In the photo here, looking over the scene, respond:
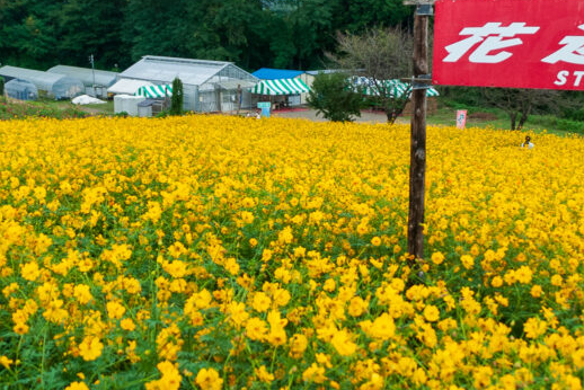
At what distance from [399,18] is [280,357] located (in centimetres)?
5117

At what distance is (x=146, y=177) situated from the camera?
7390 mm

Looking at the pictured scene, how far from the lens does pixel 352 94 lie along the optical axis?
26950 mm

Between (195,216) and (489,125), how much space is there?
96.5 feet

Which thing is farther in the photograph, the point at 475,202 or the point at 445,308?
the point at 475,202

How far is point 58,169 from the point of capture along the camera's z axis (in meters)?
7.55

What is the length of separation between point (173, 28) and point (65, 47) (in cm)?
1136

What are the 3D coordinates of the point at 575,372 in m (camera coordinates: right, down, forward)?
(1.25, 0.78, 2.87)

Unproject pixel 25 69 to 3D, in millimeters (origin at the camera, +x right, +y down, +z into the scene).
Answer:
(-21506, -10105, 53152)

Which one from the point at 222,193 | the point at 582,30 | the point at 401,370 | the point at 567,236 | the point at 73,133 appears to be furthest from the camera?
the point at 73,133

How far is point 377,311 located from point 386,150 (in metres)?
9.66

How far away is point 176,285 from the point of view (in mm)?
3425

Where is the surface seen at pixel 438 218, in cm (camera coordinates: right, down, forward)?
(124, 20, 558)

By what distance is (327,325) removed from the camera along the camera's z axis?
10.3ft

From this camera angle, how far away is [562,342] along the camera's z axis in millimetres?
2889

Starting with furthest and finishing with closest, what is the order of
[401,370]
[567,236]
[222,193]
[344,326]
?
1. [222,193]
2. [567,236]
3. [344,326]
4. [401,370]

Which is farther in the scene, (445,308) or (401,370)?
(445,308)

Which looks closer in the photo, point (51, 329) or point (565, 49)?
point (51, 329)

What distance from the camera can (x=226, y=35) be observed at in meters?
53.2

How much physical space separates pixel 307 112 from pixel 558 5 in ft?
128

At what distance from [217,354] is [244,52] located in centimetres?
5458

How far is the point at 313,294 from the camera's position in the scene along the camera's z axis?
4.21 meters

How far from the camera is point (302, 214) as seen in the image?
575 cm
